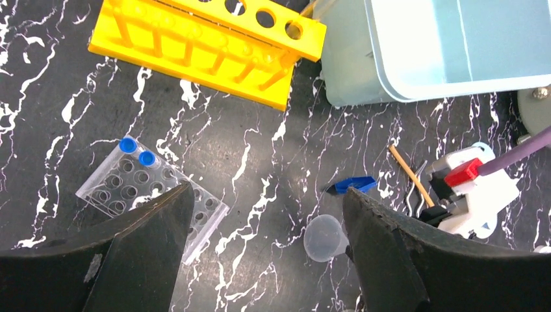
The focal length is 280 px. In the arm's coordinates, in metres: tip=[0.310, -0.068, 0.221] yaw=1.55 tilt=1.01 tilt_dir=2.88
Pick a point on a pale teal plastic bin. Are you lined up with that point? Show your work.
Pale teal plastic bin: pixel (418, 50)
Going straight down, the gripper lands at: (209, 187)
Offset right in the image ≈ 0.329 m
Offset up in the image ≈ 0.222 m
Image right, in the arm's axes = (cos(yaw), sin(yaw)) = (cos(1.55), sin(1.55)) = (0.021, 1.000)
Image up, in the arm's axes = (-sin(yaw), cos(yaw)) = (-1.000, 0.021)
Move = offset right × image right + offset up × image up = 0.329 × (0.021, 1.000) + 0.222 × (-1.000, 0.021) = (-0.215, 0.334) m
Target = tip + move = (0.310, -0.068) + (-0.215, 0.334) = (0.095, 0.266) m
Distance to move = √((-0.215)² + 0.334²) = 0.397 m
Lined up (within 0.02 m)? 0.397 ≥ 0.02, so no
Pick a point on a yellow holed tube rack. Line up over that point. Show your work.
Yellow holed tube rack: pixel (171, 45)
Going straight down, the gripper lands at: (209, 187)
Offset right in the image ≈ -0.050 m
Offset up in the image ≈ 0.162 m
Image right, in the arm's axes = (cos(yaw), sin(yaw)) = (cos(1.55), sin(1.55)) = (0.021, 1.000)
Image up, in the arm's axes = (-sin(yaw), cos(yaw)) = (-1.000, 0.021)
Move = offset right × image right + offset up × image up = -0.050 × (0.021, 1.000) + 0.162 × (-1.000, 0.021) = (-0.163, -0.047) m
Target = tip + move = (0.310, -0.068) + (-0.163, -0.047) = (0.147, -0.115) m
Distance to move = √((-0.163)² + (-0.047)²) = 0.170 m
Lined up before moving (within 0.02 m)? 0.170 ≥ 0.02, so no
